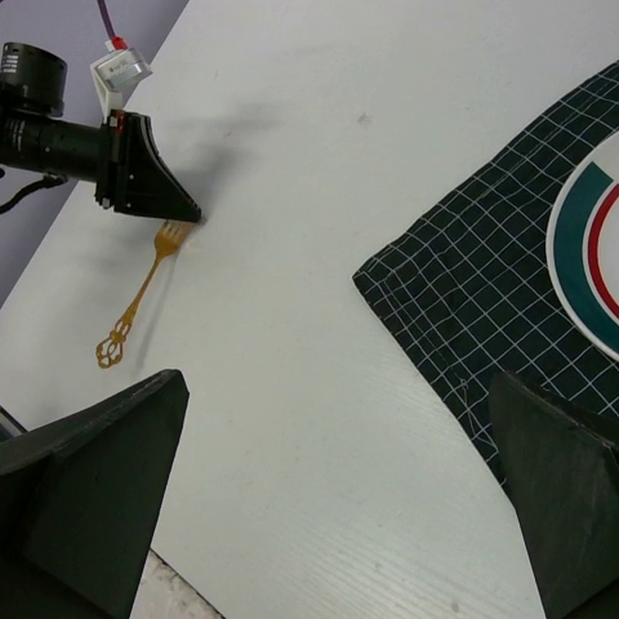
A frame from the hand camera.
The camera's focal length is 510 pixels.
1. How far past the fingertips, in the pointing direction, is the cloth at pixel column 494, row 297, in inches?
6
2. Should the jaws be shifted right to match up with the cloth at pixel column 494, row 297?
Yes.
